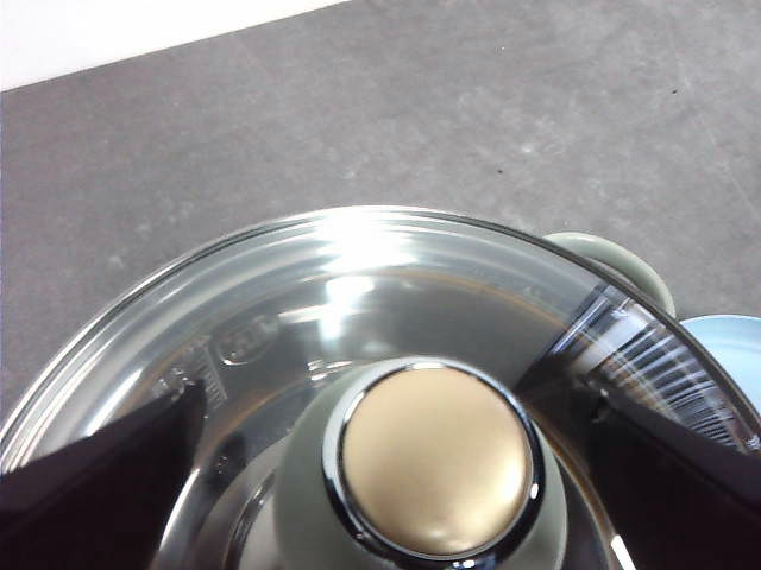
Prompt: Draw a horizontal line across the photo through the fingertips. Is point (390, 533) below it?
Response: yes

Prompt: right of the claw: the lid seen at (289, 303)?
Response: no

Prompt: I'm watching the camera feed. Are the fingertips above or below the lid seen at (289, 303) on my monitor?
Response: below

